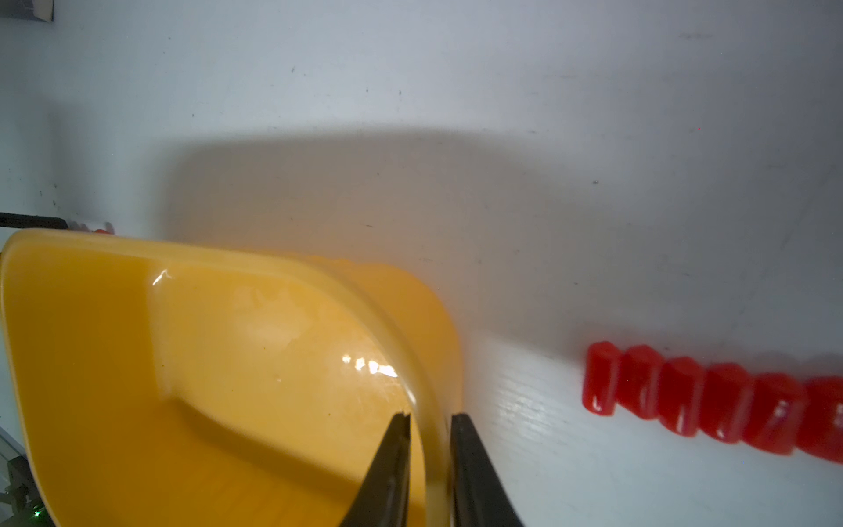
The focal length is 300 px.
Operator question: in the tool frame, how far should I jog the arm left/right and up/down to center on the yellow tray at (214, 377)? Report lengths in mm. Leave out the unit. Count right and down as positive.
(-135, 59)
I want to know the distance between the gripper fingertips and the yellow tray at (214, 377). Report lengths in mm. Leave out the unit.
166
